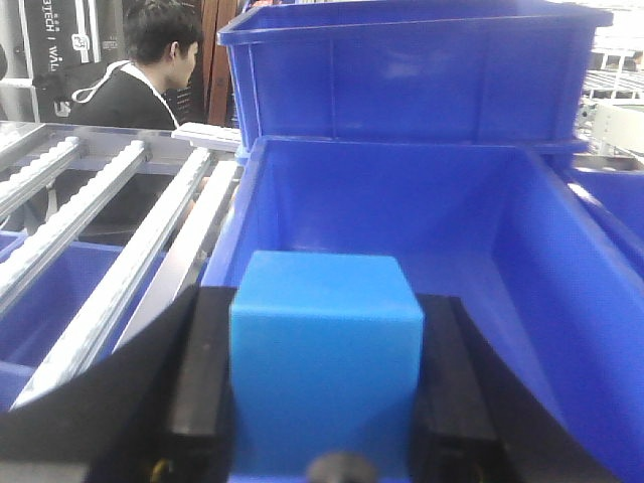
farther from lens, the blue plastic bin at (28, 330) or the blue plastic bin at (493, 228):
the blue plastic bin at (28, 330)
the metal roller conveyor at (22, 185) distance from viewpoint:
0.95 meters
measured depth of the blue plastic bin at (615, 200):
0.66 meters
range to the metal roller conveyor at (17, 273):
0.69 meters
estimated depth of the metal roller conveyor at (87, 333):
0.59 meters
